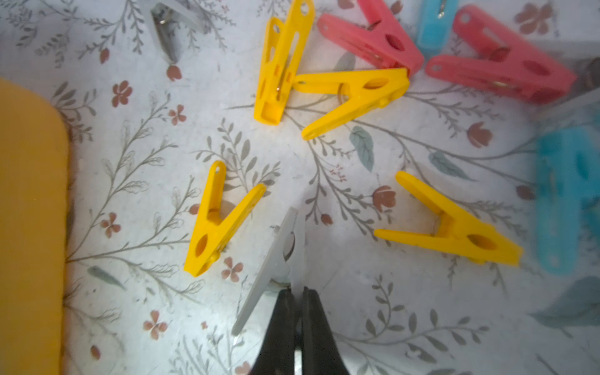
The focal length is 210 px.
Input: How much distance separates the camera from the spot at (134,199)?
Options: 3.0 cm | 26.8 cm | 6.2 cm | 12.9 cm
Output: 12.9 cm
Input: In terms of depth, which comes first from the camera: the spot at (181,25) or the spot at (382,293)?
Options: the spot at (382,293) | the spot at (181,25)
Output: the spot at (382,293)
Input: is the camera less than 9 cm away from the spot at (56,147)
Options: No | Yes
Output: No
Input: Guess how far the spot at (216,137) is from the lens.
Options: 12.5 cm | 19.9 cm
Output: 12.5 cm
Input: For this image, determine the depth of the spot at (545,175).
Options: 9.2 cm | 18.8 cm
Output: 9.2 cm
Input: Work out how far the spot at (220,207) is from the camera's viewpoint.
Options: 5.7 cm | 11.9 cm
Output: 11.9 cm
